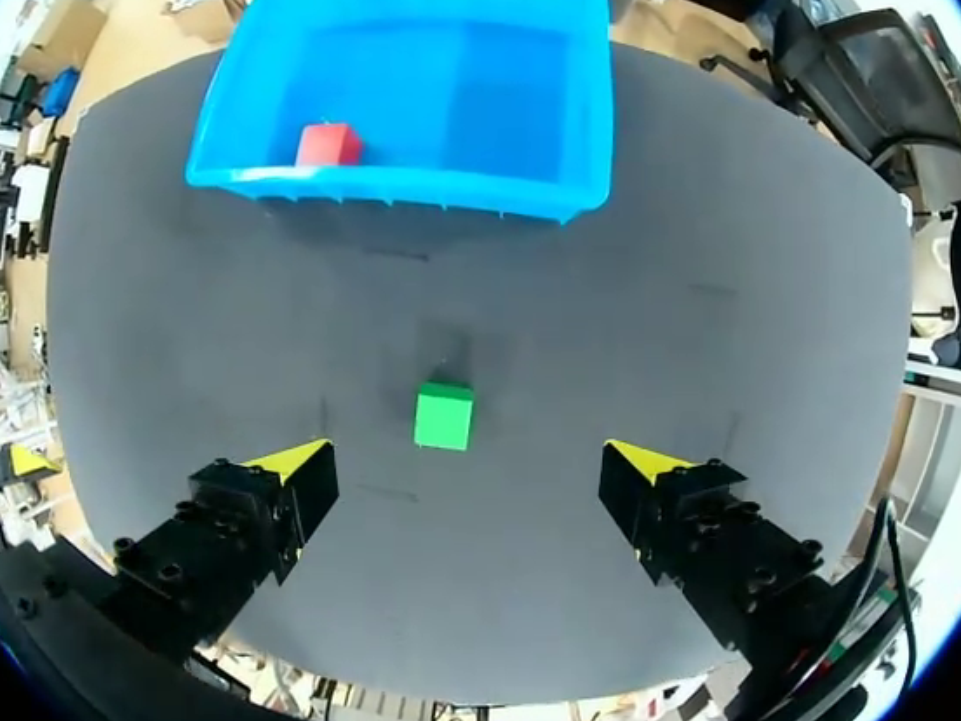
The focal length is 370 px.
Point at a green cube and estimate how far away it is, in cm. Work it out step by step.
Position in the image: (444, 406)
Edge pixels: (417, 413), (471, 419)
Size in pixels = √((471 - 417)² + (419 - 413)²) = 54 px
Real size ≈ 2.9 cm
Depth = focal length · real size / size in pixels = 370 · 2.9 / 54 = 19.9 cm
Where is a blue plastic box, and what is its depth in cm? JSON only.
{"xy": [460, 58], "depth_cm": 20.5}
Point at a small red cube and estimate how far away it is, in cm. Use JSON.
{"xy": [328, 145], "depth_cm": 18.2}
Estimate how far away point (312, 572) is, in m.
0.23
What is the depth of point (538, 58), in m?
0.20
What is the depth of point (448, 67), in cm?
20.6
